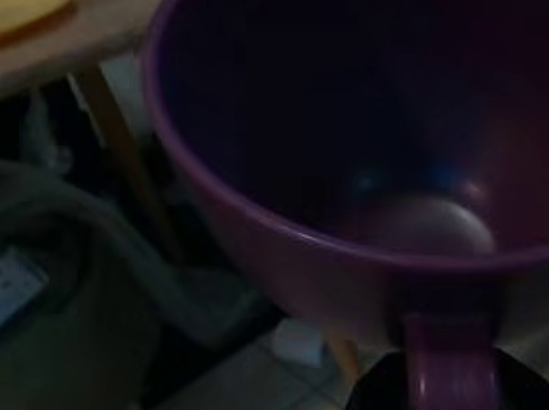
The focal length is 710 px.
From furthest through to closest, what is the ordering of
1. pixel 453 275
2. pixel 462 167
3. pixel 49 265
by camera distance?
1. pixel 49 265
2. pixel 462 167
3. pixel 453 275

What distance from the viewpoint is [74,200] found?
101.8 cm

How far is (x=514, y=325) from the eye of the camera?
0.293 ft

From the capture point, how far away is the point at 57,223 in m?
0.97

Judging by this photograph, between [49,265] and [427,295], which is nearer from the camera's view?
[427,295]

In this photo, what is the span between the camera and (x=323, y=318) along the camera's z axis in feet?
0.33

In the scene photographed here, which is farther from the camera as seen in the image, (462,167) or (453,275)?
(462,167)

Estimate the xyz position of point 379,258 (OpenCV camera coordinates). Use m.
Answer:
(0.012, 0.006, 0.078)

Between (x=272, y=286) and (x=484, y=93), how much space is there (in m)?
0.07

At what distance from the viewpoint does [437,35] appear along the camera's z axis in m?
0.14

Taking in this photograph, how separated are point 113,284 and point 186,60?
92.3 cm

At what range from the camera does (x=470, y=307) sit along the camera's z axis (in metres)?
0.08

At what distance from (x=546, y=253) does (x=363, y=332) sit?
30mm

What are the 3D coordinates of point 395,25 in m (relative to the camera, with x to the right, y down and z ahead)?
(0.024, -0.035, 0.143)

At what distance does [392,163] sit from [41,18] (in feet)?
1.99

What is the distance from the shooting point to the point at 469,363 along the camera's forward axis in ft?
0.27

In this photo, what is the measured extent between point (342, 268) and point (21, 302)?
2.774 feet

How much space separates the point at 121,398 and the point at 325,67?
3.165 ft

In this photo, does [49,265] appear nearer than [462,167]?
No

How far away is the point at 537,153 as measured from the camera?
0.14 m

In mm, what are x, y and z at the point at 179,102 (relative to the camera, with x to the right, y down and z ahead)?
(-13, -14, 107)

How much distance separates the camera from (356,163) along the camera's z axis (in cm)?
15.6

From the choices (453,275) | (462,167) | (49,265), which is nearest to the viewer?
(453,275)
